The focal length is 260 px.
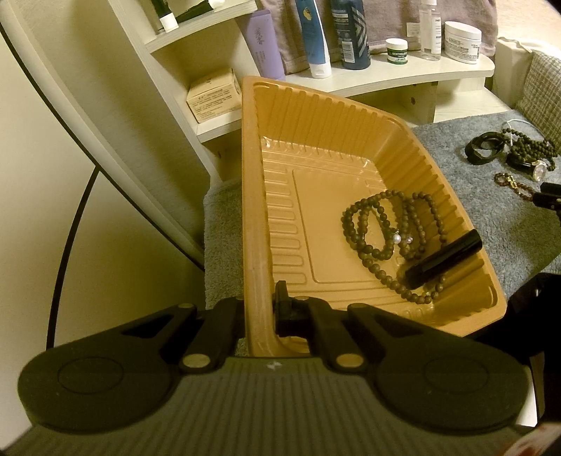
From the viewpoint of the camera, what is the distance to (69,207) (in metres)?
0.264

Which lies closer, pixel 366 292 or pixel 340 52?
pixel 366 292

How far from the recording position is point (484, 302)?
0.149 m

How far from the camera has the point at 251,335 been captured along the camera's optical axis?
9.9cm

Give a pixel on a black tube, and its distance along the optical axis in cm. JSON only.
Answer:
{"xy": [443, 257], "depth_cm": 18.7}

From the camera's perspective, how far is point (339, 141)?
298mm

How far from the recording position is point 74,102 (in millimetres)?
260

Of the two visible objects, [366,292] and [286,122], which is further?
[286,122]

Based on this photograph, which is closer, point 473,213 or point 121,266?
point 473,213

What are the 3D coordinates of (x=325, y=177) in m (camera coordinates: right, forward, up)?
(0.055, 0.270, 0.050)

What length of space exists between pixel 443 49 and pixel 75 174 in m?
0.596

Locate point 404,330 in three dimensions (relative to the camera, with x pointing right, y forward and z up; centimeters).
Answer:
(4.2, 7.0, -3.4)

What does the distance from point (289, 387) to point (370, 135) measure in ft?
1.019

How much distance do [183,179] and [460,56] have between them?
21.13 inches

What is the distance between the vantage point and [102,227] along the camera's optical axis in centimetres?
32.6

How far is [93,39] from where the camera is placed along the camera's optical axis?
8.91 inches

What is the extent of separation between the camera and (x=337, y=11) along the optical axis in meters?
0.230

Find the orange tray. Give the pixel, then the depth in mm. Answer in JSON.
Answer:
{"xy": [252, 196], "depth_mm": 144}

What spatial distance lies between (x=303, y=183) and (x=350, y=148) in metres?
0.101
